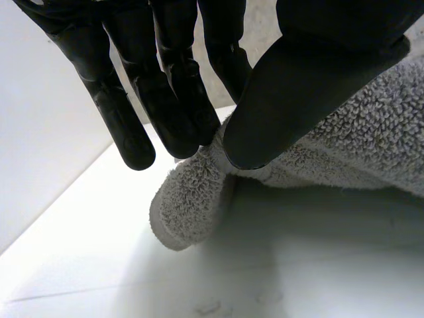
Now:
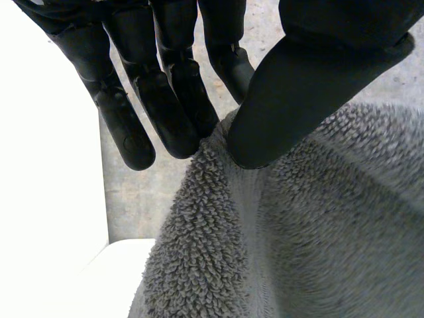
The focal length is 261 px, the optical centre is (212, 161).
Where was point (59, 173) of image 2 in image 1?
[44, 49]
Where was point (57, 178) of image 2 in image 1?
[43, 55]
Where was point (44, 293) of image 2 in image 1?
[70, 166]
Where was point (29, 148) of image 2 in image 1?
out of view
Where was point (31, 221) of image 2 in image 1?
[30, 95]
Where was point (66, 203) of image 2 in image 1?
[63, 83]
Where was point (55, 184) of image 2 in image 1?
[44, 61]
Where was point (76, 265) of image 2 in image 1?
[94, 146]
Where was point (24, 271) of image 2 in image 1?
[41, 143]
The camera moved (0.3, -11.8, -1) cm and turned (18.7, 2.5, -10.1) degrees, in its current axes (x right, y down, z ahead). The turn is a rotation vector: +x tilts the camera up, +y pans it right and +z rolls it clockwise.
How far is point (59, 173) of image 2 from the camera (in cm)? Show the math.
In image 1: (44, 49)
Lens distortion: small
With the camera's turn undone = (44, 49) rotated by (-18.7, -2.5, 10.1) degrees = (58, 112)
Parallax in y = 112 - 173 = -61 px
Pixels from centre = 112 - 161 = -49 px
Depth = (focal length * move down - pixels from centre * move ahead) / parallax = (261 * (-11.8) - (-49) * (-1)) / (-61) = (-3079.8 - 49) / (-61) = -3128.8 / (-61) = 51.3 cm
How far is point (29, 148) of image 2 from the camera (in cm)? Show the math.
In image 1: out of view, so can't triangulate
Estimated depth: about 42.5 cm
